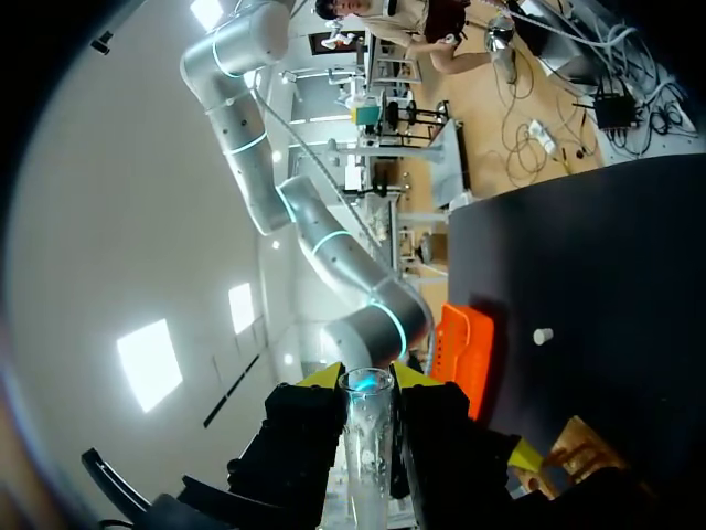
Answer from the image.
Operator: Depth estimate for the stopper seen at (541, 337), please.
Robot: 0.248 metres
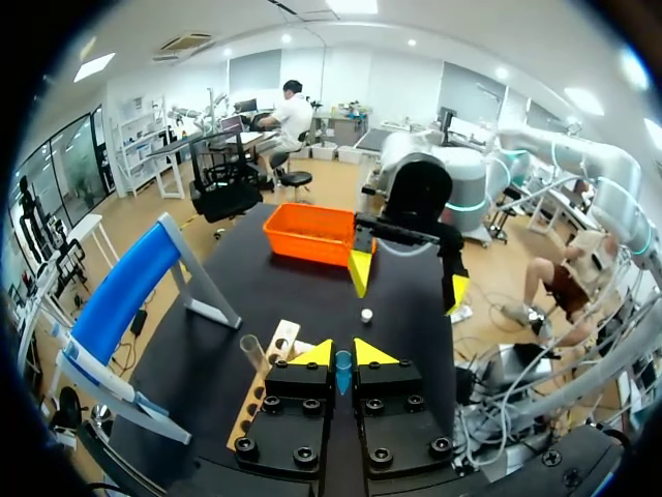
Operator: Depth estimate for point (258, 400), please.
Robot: 0.256 metres
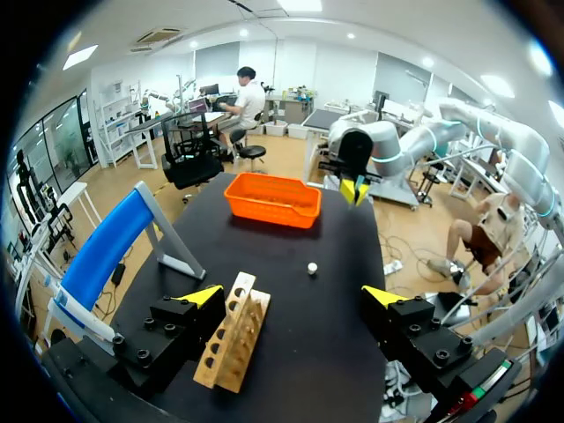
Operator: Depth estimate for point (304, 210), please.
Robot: 0.652 metres
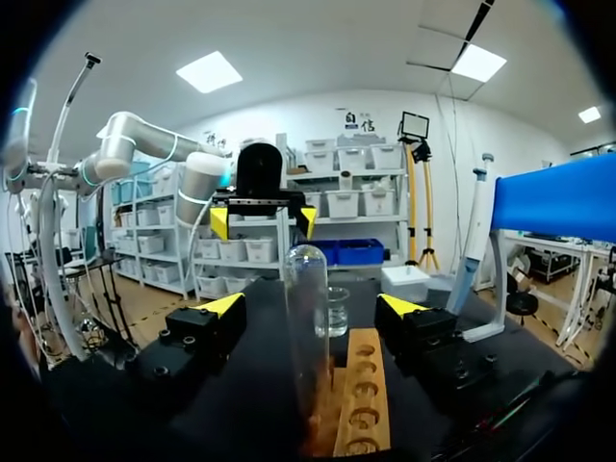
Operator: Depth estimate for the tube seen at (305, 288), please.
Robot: 0.125 metres
